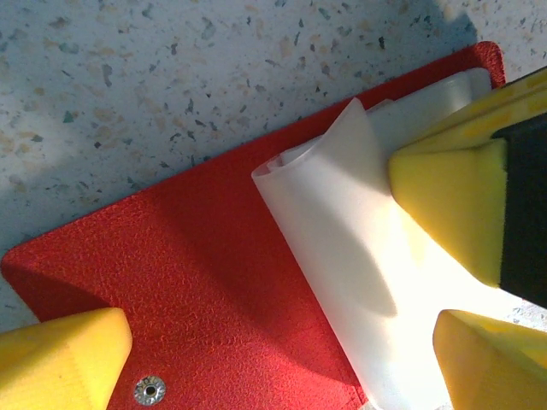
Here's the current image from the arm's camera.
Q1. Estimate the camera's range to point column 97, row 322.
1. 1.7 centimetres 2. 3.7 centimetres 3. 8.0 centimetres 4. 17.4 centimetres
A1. 3.

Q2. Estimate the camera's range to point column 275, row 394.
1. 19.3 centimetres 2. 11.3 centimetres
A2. 2.

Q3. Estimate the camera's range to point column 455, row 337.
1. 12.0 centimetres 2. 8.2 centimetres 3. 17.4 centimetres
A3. 2.

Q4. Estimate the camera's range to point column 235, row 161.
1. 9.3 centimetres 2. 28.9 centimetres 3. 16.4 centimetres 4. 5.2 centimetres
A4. 1.

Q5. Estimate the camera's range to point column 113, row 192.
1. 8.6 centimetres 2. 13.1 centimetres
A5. 1.

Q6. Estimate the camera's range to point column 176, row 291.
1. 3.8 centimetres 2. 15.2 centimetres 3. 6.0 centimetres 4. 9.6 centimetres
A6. 4.

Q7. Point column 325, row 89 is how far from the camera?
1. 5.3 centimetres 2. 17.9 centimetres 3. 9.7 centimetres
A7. 3.

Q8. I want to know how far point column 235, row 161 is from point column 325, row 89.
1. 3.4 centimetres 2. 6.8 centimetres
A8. 1.

